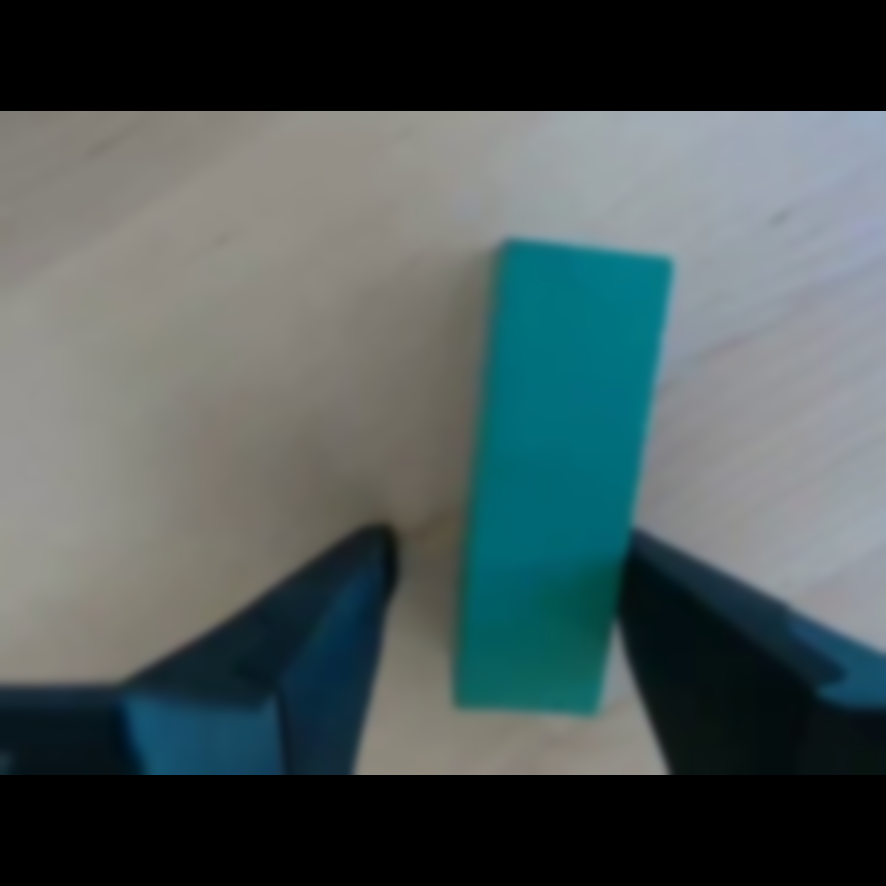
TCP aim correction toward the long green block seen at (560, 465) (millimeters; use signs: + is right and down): (+6, -21)
